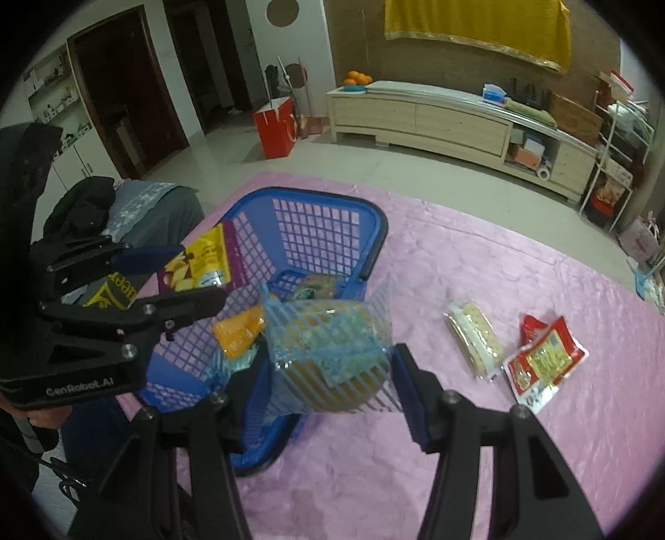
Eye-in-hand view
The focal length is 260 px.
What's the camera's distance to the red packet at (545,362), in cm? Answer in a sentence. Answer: Seen from the camera, the red packet at (545,362) lies at a depth of 22.4 centimeters.
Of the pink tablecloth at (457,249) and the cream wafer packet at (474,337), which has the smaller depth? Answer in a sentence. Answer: Checking the pink tablecloth at (457,249) against the cream wafer packet at (474,337), the one with less depth is the cream wafer packet.
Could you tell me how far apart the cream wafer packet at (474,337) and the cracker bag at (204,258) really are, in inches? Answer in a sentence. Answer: The actual distance between the cream wafer packet at (474,337) and the cracker bag at (204,258) is close to 11.1 inches.
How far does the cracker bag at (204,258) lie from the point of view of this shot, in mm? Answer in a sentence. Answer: From the viewpoint of this photo, the cracker bag at (204,258) is 140 millimeters away.
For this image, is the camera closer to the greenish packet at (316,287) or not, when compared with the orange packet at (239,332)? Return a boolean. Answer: False
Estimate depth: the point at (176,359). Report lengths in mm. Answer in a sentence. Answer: The point at (176,359) is at a depth of 230 millimeters.
